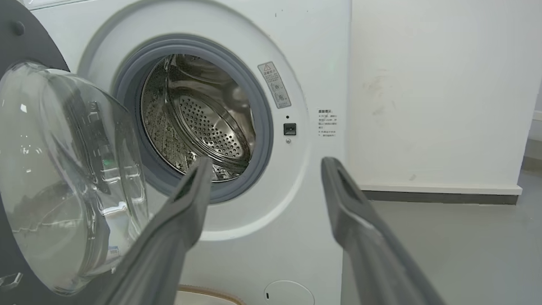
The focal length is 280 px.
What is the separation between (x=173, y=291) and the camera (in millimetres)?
74

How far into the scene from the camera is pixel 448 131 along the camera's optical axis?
3.260ft

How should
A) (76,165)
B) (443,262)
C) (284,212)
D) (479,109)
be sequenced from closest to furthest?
(76,165), (284,212), (443,262), (479,109)

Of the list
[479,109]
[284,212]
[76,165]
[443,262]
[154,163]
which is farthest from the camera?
[479,109]

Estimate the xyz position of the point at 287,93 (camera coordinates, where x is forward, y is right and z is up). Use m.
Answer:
(0.471, 0.028, 0.100)

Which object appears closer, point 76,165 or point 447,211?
point 76,165

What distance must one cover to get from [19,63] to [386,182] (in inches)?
44.24

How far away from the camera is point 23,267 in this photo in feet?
0.750

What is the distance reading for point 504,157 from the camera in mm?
988

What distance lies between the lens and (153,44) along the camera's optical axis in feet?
1.588

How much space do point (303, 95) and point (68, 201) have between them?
351mm

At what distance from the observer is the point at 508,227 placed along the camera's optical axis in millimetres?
931

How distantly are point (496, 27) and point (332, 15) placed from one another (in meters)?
0.778

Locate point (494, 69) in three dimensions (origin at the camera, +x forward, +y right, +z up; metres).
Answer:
(0.892, 0.720, 0.268)

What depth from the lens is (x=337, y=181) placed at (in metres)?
0.096

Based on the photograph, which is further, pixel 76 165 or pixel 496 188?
pixel 496 188

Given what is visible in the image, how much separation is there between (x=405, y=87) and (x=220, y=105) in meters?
0.642

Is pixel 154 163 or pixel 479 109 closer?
pixel 154 163

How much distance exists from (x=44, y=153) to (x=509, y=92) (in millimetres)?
1217

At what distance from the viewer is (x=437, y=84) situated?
945 millimetres

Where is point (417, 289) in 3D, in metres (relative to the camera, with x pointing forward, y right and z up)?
(0.063, 0.033, -0.031)

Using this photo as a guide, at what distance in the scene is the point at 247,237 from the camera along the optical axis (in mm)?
582

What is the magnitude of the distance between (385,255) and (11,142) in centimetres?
31.8
